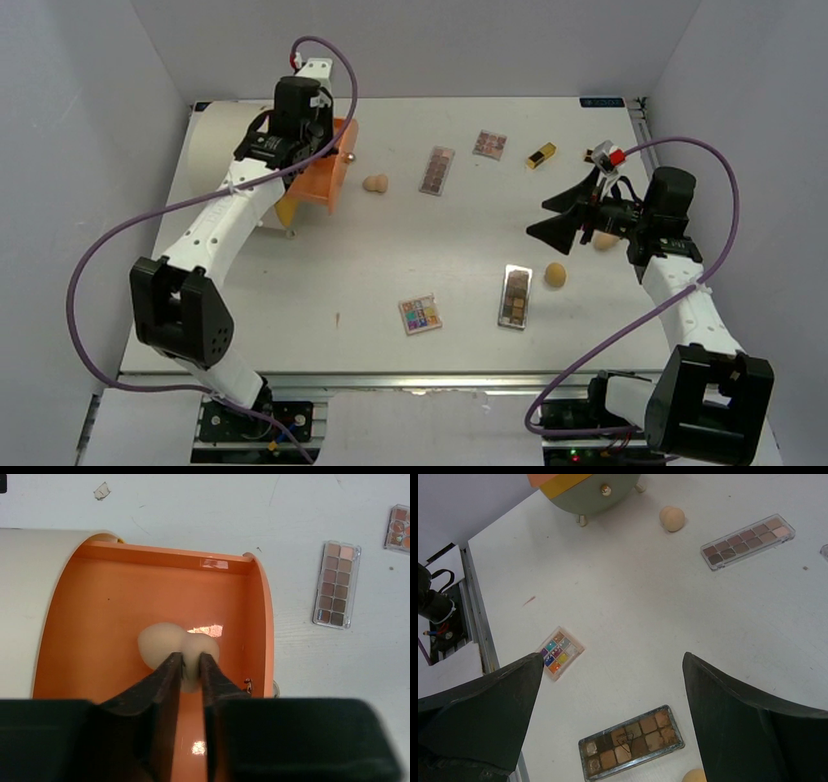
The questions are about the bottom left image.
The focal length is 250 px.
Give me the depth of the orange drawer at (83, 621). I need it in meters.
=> About 0.195 meters.
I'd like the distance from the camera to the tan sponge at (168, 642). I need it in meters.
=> About 0.162 meters.
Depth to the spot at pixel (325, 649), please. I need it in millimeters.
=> About 371 millimeters.
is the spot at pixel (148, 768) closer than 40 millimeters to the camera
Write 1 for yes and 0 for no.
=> 0
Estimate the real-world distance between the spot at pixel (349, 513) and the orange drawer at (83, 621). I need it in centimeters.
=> About 42.2 centimeters.
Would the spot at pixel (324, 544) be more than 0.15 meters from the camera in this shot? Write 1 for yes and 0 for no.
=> 1
